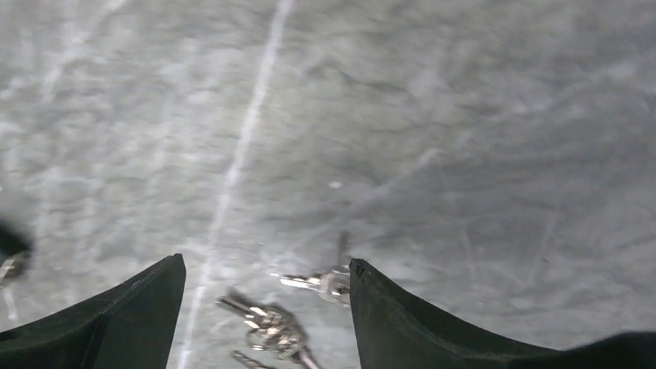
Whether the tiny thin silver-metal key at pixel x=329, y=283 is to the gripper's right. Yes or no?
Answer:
yes
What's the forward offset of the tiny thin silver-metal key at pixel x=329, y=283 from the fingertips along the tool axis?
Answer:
2 cm
